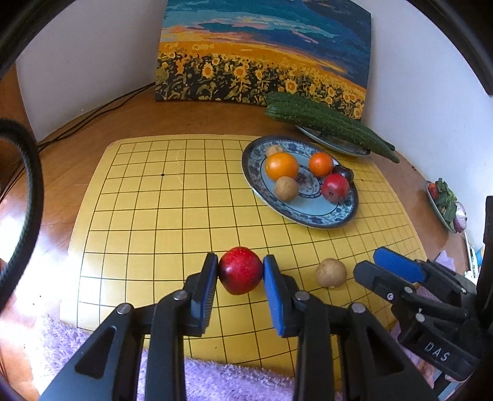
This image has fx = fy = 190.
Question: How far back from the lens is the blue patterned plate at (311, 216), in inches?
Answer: It's roughly 7.2 inches from the lens.

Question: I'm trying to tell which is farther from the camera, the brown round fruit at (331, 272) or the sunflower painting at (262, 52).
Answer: The sunflower painting is deeper.

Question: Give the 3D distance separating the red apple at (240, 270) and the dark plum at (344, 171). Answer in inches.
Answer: Estimated: 7.0 inches.

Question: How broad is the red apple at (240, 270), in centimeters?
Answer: My estimate is 2.8 centimeters.

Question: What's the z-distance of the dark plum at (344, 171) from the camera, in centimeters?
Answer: The dark plum at (344, 171) sits about 20.2 centimeters away.

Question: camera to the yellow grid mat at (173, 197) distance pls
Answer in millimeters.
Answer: That's 176 millimeters.

